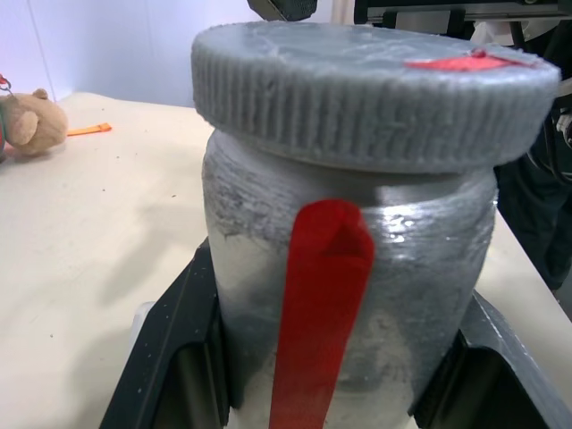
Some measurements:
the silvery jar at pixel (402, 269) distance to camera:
5.3cm
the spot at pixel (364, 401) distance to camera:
6.1cm
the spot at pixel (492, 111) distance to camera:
5.0cm
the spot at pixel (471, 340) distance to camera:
6.0cm
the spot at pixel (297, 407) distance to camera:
6.1cm
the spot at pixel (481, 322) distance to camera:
6.4cm
